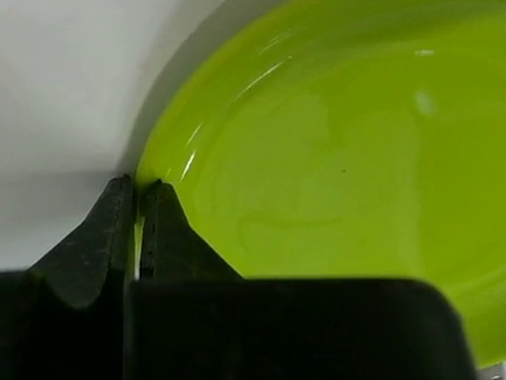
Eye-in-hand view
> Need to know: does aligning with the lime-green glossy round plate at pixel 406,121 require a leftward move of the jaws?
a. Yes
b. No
b. No
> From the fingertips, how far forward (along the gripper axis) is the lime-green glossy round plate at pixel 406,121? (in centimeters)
1.4cm
